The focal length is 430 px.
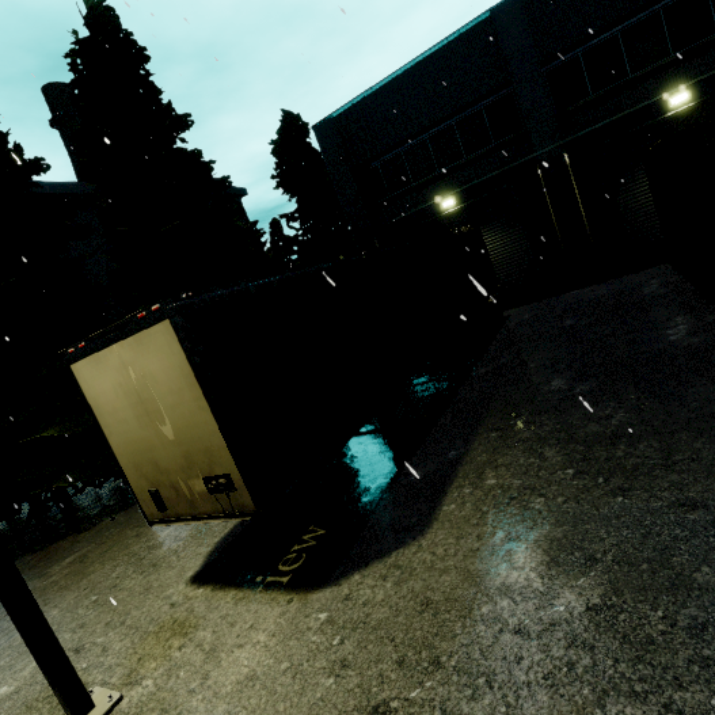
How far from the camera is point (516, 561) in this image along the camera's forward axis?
4219mm

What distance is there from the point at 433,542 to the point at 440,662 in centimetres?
156

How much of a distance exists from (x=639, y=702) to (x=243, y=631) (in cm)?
382

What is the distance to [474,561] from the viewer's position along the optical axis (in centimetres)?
445

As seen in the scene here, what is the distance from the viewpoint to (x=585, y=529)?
424 centimetres

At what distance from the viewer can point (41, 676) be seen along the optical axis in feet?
18.4

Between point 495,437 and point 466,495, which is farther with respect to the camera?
point 495,437

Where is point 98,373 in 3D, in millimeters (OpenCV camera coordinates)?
(-3116, 193, 5388)

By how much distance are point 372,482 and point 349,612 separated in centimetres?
275

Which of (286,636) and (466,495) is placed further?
(466,495)

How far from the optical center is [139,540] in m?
8.75

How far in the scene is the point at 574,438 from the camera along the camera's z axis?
5.94m

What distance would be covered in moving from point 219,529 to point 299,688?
434 centimetres

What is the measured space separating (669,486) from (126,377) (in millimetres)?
6016

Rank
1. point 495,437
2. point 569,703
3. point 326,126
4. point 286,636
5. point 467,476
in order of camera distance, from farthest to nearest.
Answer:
point 326,126 > point 495,437 > point 467,476 > point 286,636 > point 569,703

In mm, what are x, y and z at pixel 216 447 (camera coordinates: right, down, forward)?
(-1520, 969, 4797)

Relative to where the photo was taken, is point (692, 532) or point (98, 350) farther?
point (98, 350)

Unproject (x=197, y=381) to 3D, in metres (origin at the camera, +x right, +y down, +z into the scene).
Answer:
(-1.65, 0.25, 4.60)

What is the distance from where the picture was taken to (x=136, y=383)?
5098 millimetres

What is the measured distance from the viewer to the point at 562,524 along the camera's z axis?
175 inches

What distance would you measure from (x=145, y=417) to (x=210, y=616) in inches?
99.9

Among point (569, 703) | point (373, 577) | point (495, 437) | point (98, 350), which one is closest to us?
point (569, 703)

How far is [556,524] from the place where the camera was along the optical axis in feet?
14.7
